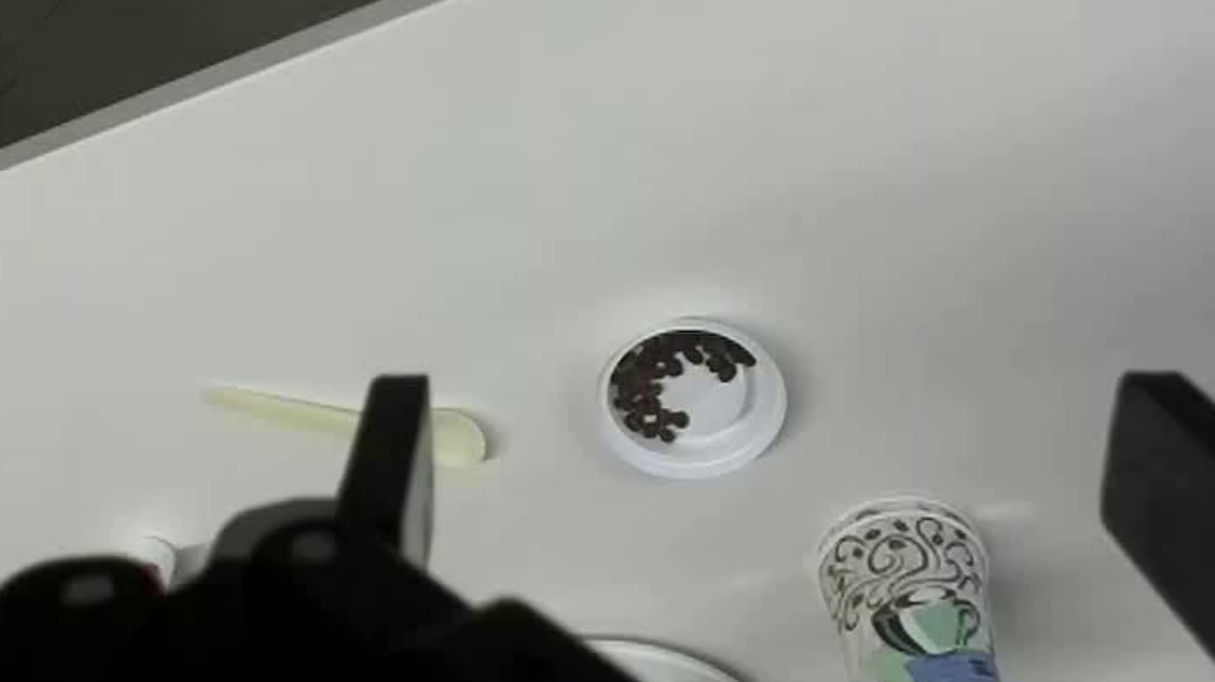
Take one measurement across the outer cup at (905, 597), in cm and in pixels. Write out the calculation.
Actual size ≈ 8.3 cm
Endpoints: (825, 605), (987, 590)
Size in the image = √((987 − 825)² + (605 − 590)²) = 163 px
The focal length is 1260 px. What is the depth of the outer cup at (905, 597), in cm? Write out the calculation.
Distance = focal length × actual size ÷ size in the image = 1260 × 8.3 ÷ 163 = 64.2 cm
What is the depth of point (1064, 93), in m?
0.538
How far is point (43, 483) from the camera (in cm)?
69.6
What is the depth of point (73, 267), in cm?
62.2
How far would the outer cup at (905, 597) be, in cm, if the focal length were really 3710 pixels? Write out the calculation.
Distance = focal length × actual size ÷ size in the image = 3710 × 8.3 ÷ 163 = 188.9 cm
